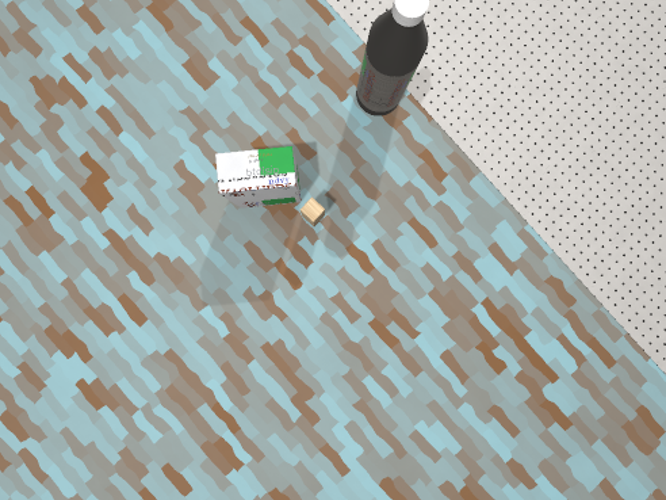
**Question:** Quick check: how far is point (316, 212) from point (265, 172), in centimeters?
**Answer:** 7.7 cm

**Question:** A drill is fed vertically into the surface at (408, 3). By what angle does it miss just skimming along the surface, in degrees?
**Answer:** 90 degrees

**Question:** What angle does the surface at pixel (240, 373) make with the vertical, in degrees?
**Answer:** 90 degrees

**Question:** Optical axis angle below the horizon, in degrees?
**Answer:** 88 degrees

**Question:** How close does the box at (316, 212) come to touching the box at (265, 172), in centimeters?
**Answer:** 1.4 cm

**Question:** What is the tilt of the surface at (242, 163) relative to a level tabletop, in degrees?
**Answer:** 0 degrees

